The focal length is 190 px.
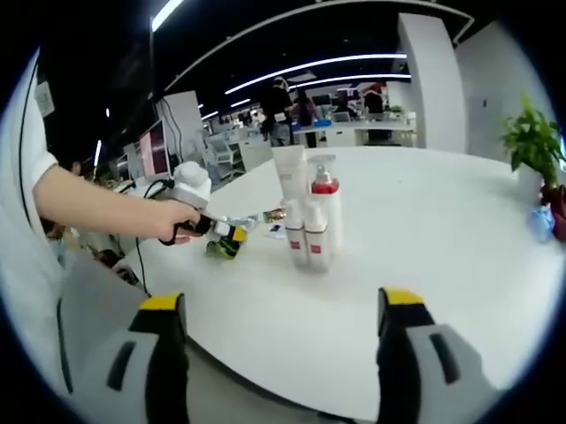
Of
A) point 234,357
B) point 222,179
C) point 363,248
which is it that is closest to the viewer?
point 234,357

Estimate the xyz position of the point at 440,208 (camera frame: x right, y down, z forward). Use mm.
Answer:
(393, -7, 332)

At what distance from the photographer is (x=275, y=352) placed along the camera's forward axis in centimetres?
17.6

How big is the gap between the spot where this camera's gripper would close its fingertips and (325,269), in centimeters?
16.4

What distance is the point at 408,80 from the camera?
3.30 metres

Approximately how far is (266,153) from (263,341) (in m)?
2.87

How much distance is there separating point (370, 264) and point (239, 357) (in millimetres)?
238

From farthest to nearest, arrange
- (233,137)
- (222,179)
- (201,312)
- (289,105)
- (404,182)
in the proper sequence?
(222,179)
(233,137)
(289,105)
(404,182)
(201,312)

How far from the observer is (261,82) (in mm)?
3955

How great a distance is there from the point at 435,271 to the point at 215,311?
354 millimetres

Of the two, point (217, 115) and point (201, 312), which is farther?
point (217, 115)

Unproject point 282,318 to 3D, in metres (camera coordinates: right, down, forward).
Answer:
(0.001, 0.145, 0.220)

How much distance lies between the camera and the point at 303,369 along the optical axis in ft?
0.49

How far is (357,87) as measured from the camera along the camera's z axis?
4047mm

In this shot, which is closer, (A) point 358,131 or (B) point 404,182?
(B) point 404,182

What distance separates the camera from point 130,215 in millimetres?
196

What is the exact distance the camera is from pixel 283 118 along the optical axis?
7.412 feet

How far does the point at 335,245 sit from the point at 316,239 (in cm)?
6.3

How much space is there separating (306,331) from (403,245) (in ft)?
0.74

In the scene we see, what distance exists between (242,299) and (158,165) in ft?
2.21

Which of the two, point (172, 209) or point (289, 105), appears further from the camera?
point (289, 105)

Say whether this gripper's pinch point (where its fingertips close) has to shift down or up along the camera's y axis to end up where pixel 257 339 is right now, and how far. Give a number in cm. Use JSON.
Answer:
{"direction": "down", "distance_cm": 11.0}

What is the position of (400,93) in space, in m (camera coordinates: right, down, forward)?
(3.330, -3.309, 3.616)

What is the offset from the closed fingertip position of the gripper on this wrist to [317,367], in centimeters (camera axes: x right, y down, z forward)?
(2.9, 11.9, 2.0)

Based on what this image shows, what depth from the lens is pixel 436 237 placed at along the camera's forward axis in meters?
0.26

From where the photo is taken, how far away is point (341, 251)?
31.0cm

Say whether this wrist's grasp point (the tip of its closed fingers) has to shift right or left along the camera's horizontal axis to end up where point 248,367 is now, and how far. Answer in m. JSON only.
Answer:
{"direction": "left", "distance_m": 0.051}
